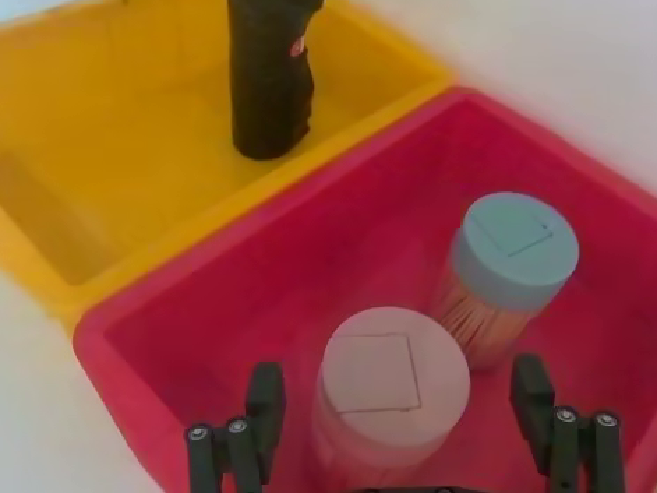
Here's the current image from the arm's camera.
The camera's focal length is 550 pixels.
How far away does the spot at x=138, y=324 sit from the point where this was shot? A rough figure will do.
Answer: Looks like 22 centimeters.
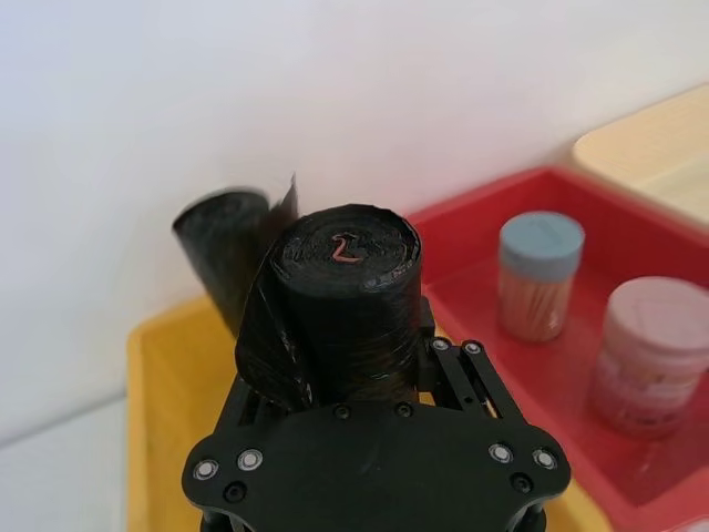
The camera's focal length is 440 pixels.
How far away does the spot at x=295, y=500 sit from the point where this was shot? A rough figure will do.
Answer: Looks like 11 centimeters.
